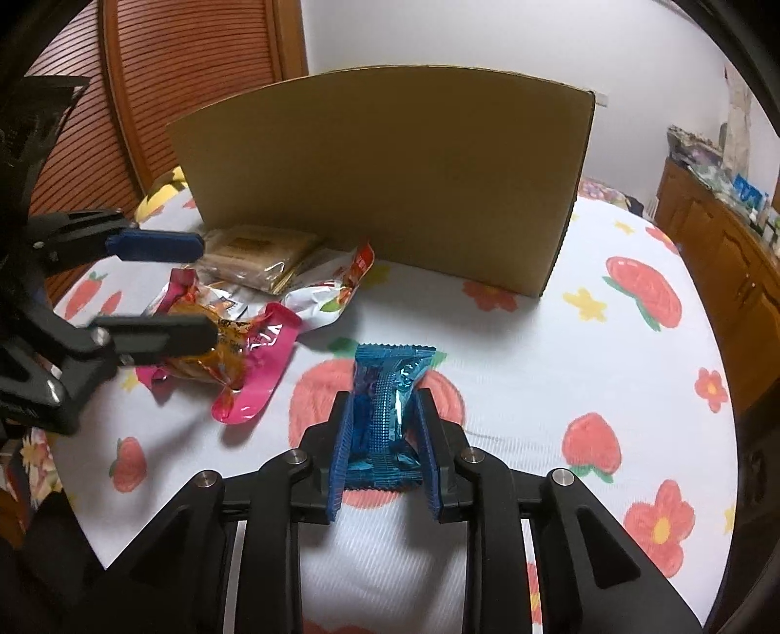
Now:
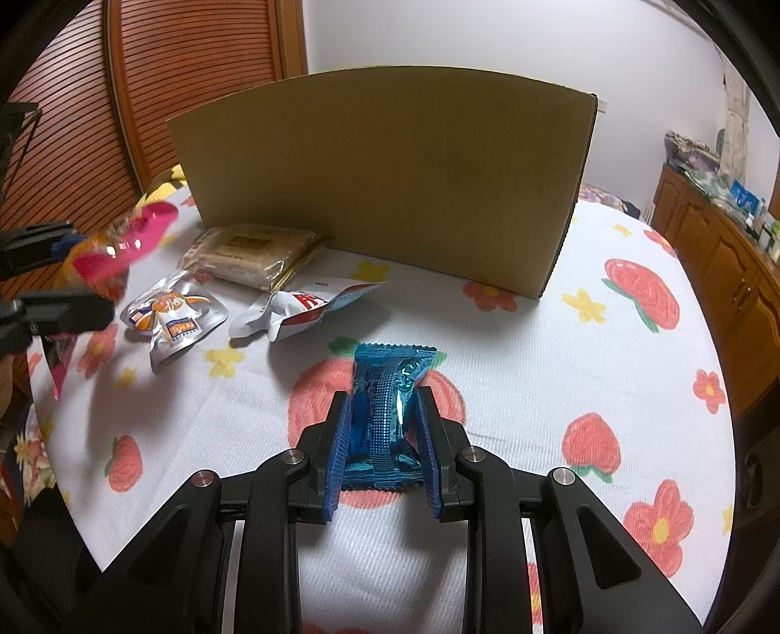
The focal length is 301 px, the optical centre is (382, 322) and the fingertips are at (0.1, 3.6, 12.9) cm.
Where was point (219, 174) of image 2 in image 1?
[218, 177]
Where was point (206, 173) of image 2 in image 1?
[207, 175]
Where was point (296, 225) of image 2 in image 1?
[297, 226]
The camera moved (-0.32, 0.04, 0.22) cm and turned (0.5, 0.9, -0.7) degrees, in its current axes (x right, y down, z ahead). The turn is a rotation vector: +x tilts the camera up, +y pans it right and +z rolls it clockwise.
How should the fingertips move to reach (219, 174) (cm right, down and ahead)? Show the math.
Same point in image 1: (218, 177)
Lens distortion: too large to triangulate
Depth by eye ≈ 19.1 cm
Right of the camera ≈ -12.9 cm
Down from the camera ≈ -11.7 cm
Offset = (right, down, depth) − fingertips = (-12.9, -11.7, 19.1) − (0.1, 3.6, 12.9) = (-13.0, -15.3, 6.2) cm
Between the fingers? no
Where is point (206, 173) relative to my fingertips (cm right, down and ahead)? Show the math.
Same point in image 1: (207, 175)
Lens distortion: too large to triangulate
Depth by eye ≈ 19.5 cm
Right of the camera ≈ -14.5 cm
Down from the camera ≈ -12.4 cm
Offset = (right, down, depth) − fingertips = (-14.5, -12.4, 19.5) − (0.1, 3.6, 12.9) = (-14.6, -16.0, 6.6) cm
Between the fingers? no
